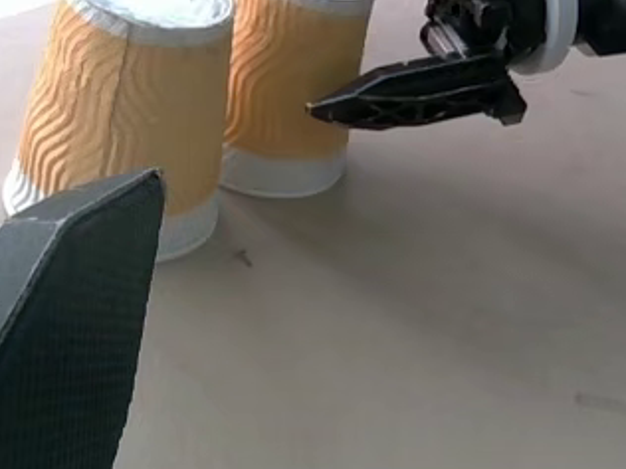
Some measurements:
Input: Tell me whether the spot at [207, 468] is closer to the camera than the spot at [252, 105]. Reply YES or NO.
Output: YES
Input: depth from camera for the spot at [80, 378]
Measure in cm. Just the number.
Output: 7.8
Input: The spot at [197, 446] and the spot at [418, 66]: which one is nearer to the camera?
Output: spot at [197, 446]
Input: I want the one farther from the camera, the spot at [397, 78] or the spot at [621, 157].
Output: spot at [621, 157]
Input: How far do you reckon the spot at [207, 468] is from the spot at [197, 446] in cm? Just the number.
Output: 0.7
